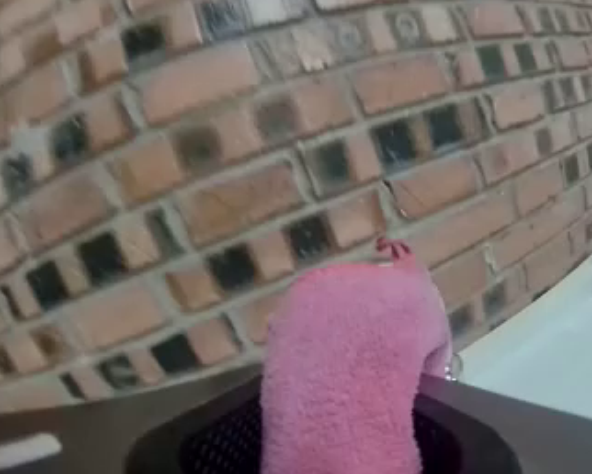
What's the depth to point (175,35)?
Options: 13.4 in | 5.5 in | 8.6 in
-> 8.6 in
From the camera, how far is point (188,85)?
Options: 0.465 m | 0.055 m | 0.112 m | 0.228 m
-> 0.228 m
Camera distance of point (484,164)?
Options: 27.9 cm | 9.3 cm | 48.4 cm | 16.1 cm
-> 27.9 cm
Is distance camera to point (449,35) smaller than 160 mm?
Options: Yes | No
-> No
